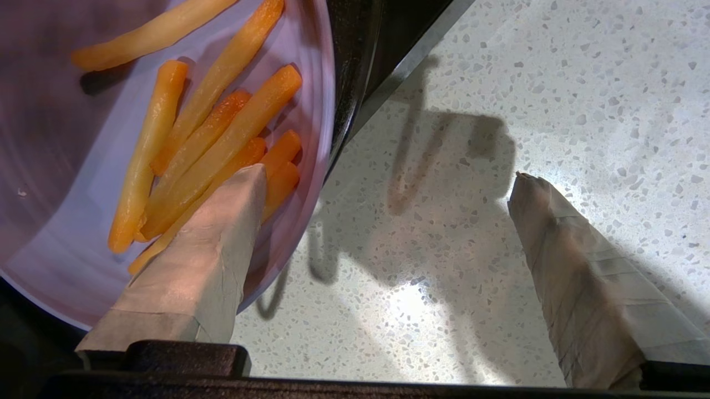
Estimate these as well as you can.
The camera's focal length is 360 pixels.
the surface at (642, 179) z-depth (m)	0.161
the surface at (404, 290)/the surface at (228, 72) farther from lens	surface at (404, 290)
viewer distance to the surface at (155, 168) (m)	0.155
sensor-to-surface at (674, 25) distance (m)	0.145
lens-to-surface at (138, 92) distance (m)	0.171
